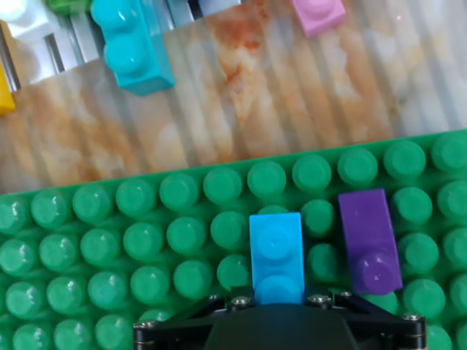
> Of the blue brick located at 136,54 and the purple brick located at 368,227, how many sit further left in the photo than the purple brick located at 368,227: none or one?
one
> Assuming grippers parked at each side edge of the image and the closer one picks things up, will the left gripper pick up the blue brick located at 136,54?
yes
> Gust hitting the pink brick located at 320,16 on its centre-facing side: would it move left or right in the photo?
right
